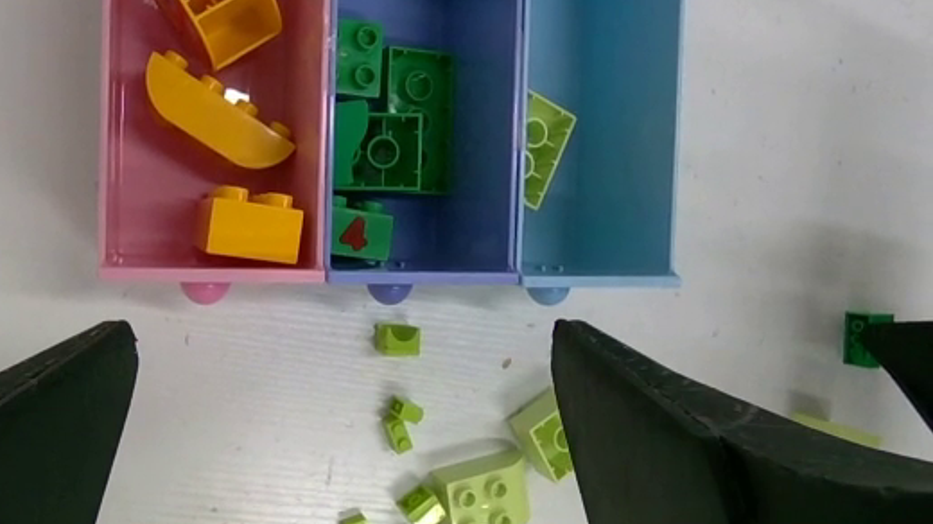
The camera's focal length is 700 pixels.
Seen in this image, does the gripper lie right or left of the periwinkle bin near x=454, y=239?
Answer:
Left.
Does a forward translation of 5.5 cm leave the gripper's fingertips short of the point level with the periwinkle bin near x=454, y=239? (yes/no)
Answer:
Yes.
